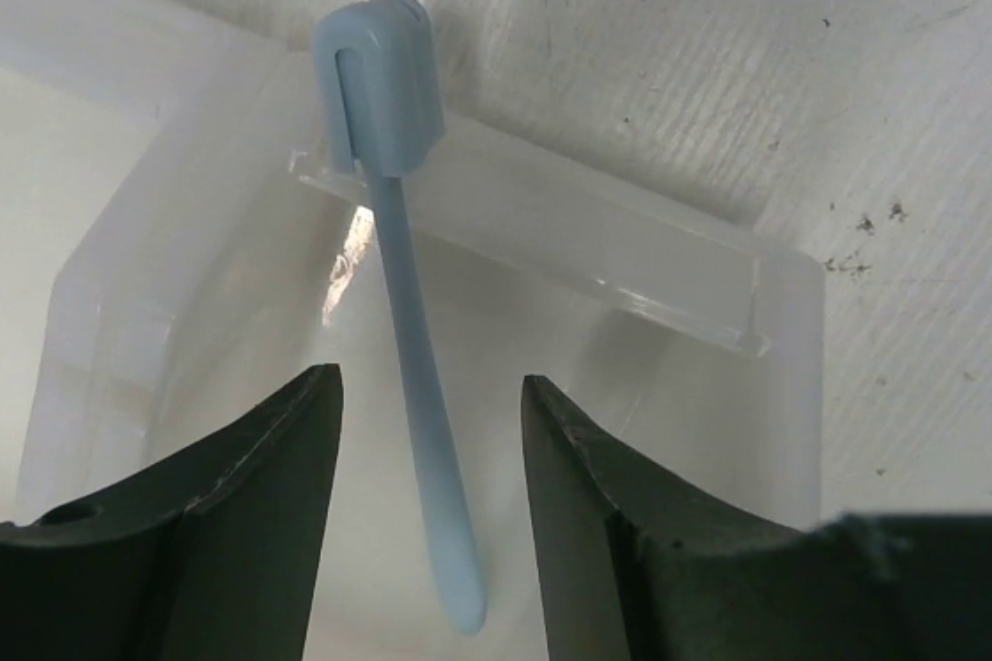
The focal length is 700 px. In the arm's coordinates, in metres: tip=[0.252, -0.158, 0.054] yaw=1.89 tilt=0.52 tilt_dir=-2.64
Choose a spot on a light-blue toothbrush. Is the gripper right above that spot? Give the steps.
Light-blue toothbrush: at (374, 52)
Where the gripper would land: (451, 316)
Error right in the image ≈ -0.005 m
Error up in the image ≈ 0.068 m
Image right, in the arm's axes = (cos(yaw), sin(yaw)) = (cos(1.89), sin(1.89)) = (-0.314, 0.949)
Image up, in the arm's axes = (-sin(yaw), cos(yaw)) = (-0.949, -0.314)
Move = error right × image right + error up × image up = -0.005 × (-0.314, 0.949) + 0.068 × (-0.949, -0.314) = (-0.063, -0.026) m
Target = tip + move = (0.252, -0.158) + (-0.063, -0.026) = (0.189, -0.184) m
Distance to move = √((-0.063)² + (-0.026)²) = 0.068 m
Lined up (within 0.02 m)? 0.068 ≥ 0.02, so no
